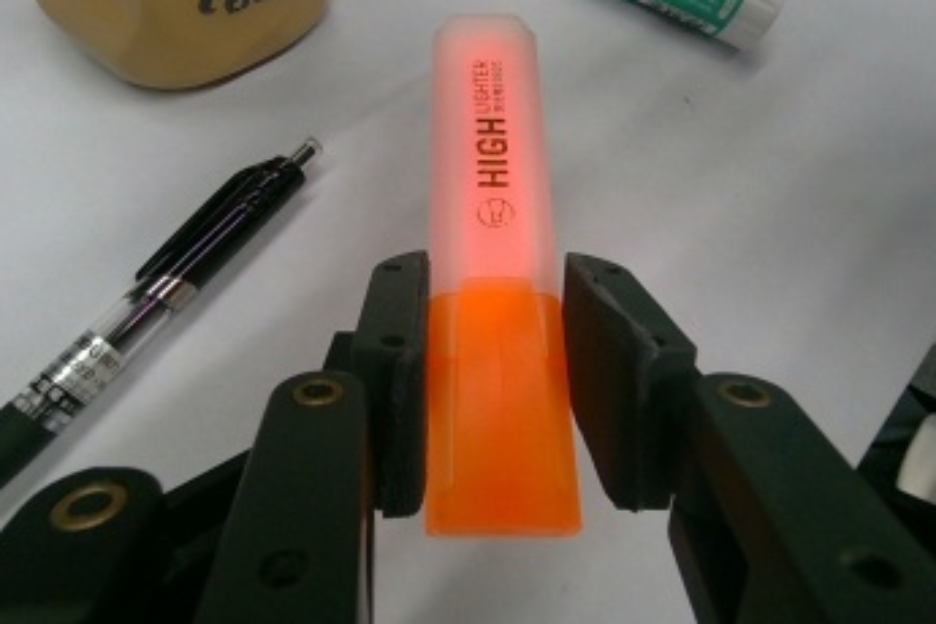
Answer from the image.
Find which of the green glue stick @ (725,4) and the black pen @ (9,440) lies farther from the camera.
the green glue stick
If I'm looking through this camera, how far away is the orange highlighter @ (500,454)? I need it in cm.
8.1 centimetres
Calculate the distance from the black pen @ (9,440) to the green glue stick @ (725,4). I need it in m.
0.252 metres
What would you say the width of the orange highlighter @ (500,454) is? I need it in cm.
2.1 centimetres
